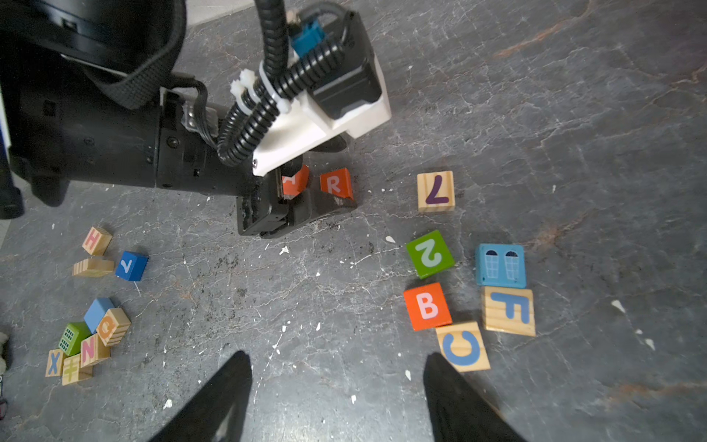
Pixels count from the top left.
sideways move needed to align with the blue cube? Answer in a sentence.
That's 11.6 cm right.

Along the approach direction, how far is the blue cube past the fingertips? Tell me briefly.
Roughly 8.8 cm.

